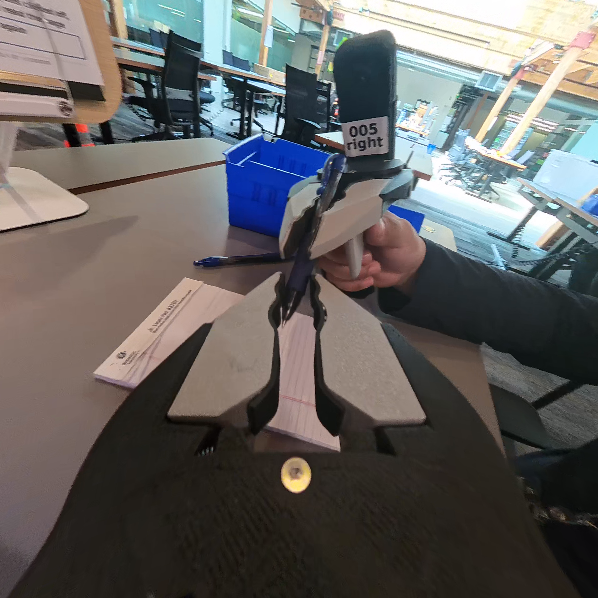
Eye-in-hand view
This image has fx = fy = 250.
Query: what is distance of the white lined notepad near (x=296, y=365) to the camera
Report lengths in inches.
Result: 9.1 inches
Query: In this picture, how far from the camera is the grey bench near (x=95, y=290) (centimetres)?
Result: 24.2 centimetres
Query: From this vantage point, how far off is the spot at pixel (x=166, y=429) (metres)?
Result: 0.061 metres
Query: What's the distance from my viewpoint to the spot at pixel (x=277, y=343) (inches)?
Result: 3.6 inches
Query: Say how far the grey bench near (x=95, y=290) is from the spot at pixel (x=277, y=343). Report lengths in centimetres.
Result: 24.2 centimetres
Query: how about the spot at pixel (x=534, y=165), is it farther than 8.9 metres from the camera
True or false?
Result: false
